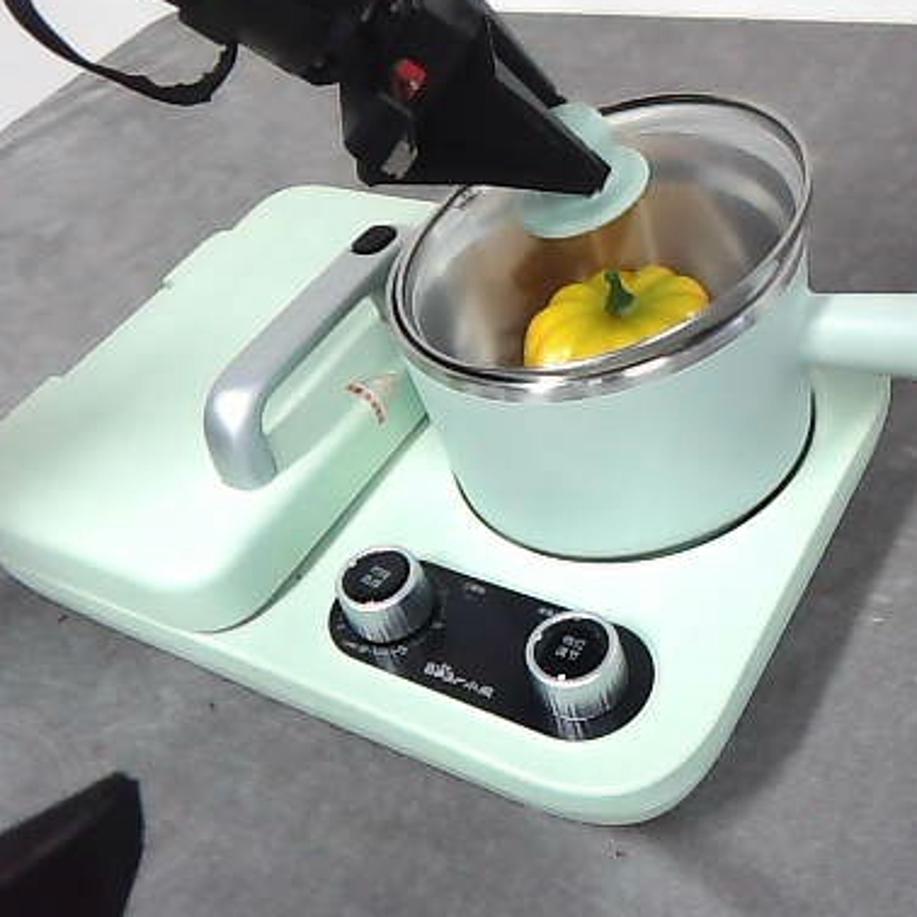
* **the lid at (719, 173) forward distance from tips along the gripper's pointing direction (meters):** 0.343
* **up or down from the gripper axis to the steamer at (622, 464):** down
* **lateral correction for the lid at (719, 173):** right
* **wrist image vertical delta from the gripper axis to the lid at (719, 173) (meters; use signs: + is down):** -0.053
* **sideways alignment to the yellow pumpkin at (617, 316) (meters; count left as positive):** -0.029
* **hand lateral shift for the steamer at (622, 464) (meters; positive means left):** -0.027
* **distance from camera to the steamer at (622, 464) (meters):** 0.380
